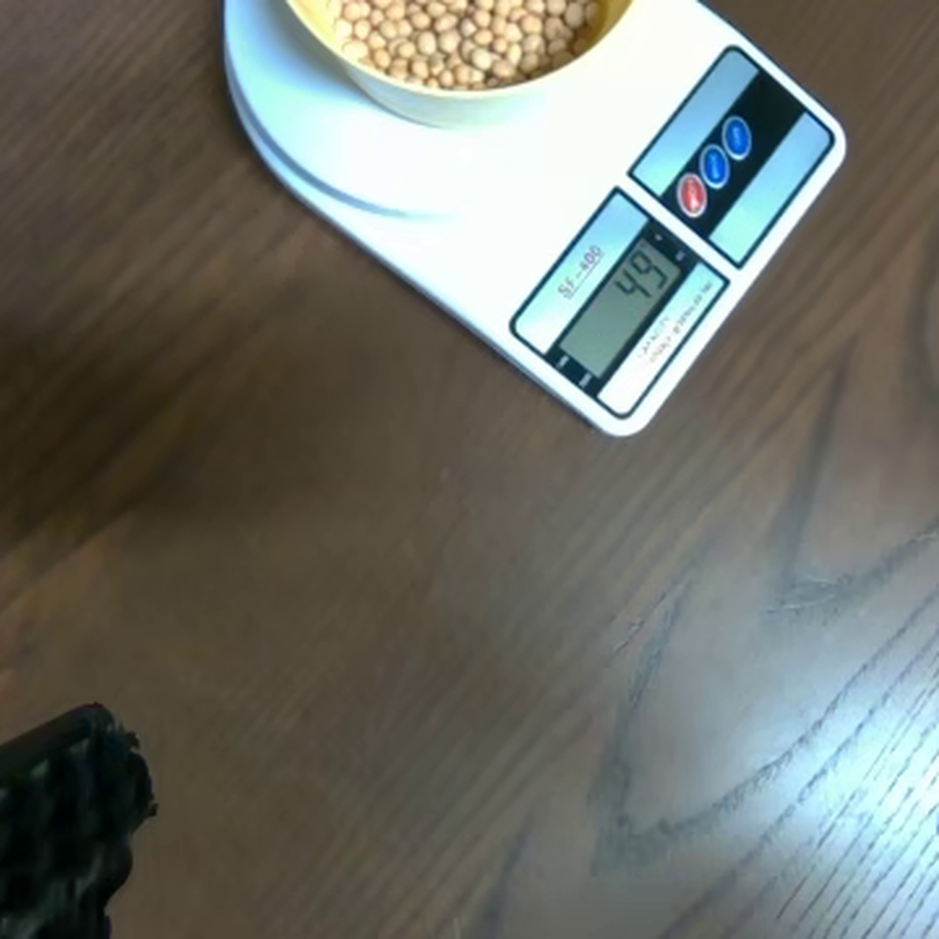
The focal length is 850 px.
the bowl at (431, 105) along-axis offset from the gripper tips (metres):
0.213
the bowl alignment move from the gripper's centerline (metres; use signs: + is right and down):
[-0.037, -0.059]
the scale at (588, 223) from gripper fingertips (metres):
0.246
